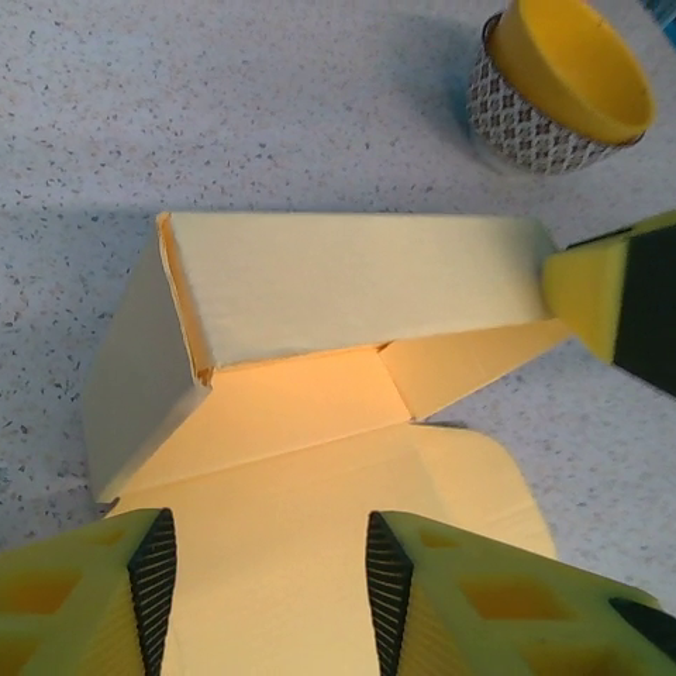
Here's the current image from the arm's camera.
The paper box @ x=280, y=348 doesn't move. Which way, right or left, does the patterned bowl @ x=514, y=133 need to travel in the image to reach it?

left

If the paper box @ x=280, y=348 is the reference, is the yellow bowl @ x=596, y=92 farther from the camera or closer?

farther

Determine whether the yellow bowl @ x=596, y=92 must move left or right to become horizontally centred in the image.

left

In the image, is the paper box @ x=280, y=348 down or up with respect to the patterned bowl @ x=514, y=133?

down

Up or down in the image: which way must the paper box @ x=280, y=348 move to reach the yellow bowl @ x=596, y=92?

up

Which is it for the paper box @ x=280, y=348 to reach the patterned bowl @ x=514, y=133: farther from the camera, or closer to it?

farther

